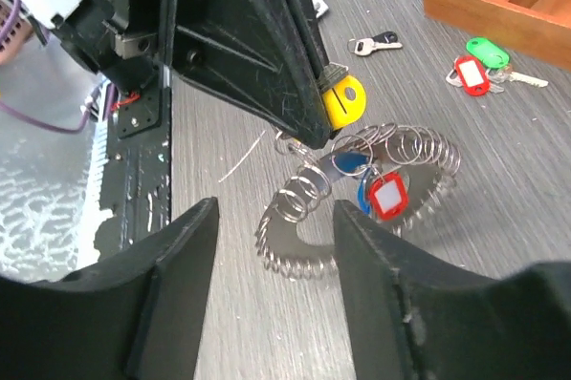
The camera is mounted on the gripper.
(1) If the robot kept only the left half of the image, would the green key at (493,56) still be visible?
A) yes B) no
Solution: B
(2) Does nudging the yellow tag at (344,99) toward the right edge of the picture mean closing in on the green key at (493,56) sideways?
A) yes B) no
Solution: A
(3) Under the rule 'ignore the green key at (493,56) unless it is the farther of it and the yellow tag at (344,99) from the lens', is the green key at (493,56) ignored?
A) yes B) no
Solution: B
